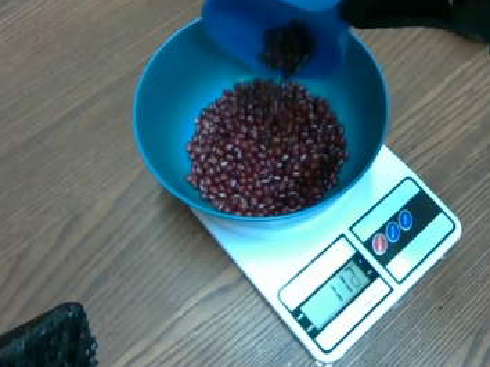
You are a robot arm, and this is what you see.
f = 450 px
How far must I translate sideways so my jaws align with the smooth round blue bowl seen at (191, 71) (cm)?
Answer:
left: 9.2
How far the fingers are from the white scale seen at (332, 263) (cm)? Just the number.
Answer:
24.0
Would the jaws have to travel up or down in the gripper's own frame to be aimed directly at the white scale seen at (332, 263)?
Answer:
down
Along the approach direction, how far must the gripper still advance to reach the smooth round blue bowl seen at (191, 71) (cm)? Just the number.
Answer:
26.9
